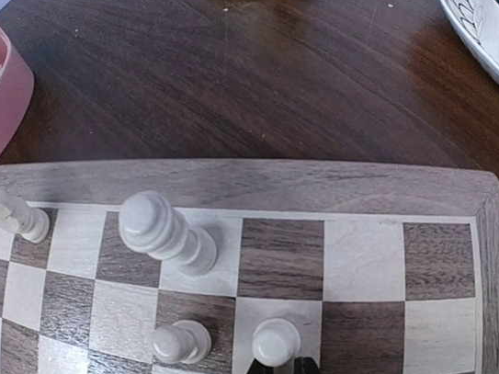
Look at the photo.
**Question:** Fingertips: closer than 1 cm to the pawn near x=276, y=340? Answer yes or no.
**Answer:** no

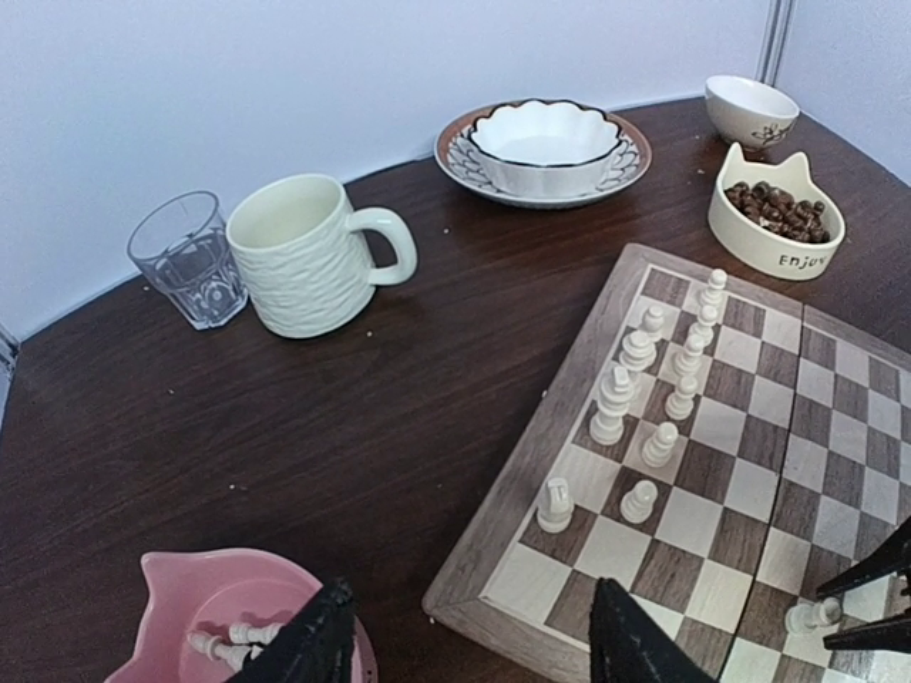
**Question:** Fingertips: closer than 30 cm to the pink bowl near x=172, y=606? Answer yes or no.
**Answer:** yes

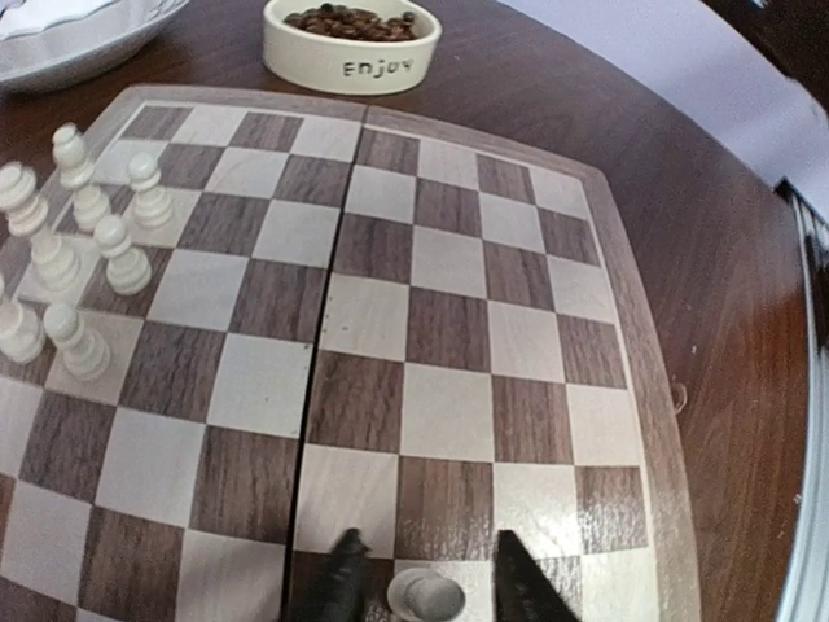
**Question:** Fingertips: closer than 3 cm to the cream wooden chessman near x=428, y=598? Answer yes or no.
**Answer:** yes

